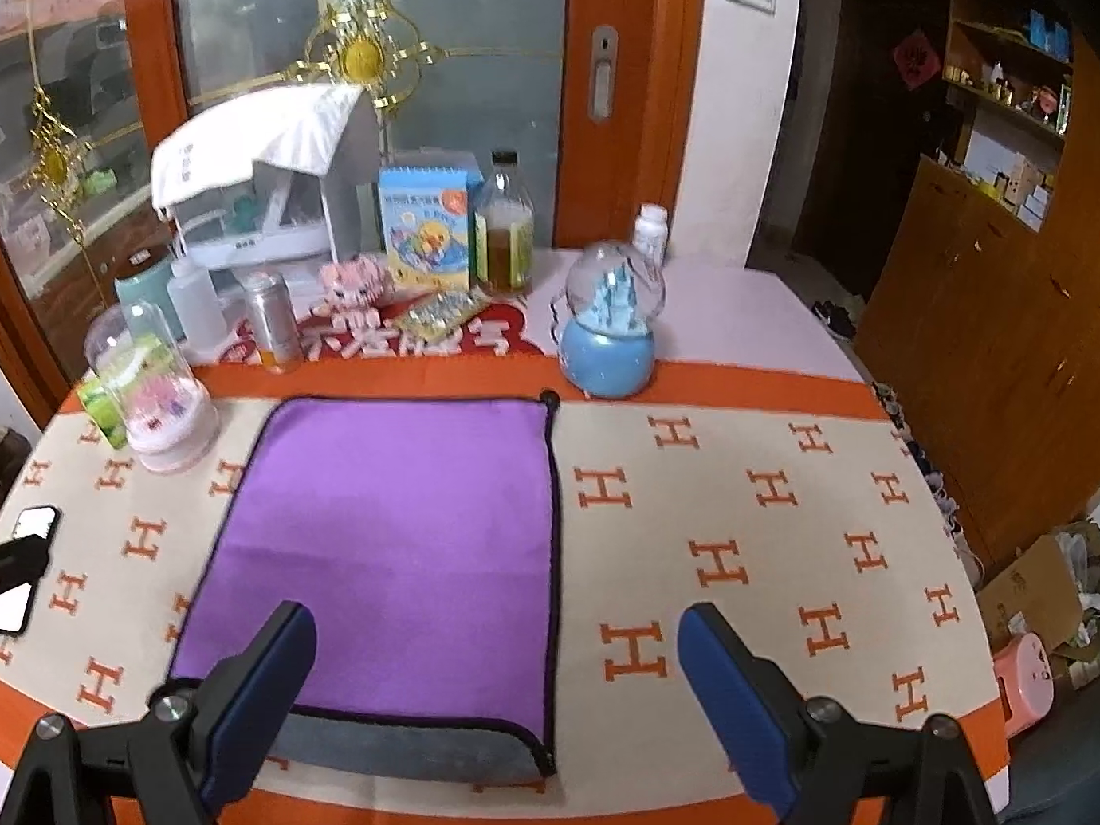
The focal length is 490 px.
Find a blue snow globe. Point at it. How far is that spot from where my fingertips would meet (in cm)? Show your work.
Where the fingertips would meet: at (500, 604), depth ≈ 12.9 cm
Blue snow globe: at (616, 294), depth ≈ 43.7 cm
Forward = object depth − fingertip depth = 43.7 − 12.9 = 30.8 cm
Right of the fingertips ≈ 11.4 cm
Down from the fingertips ≈ -20.4 cm
Total distance = √(forward² + right² + down²) = √(30.8² + 11.4² + (-20.4)²) = 38.7 cm
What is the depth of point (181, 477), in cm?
42.6
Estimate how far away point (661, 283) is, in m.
0.414
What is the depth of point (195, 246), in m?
0.547
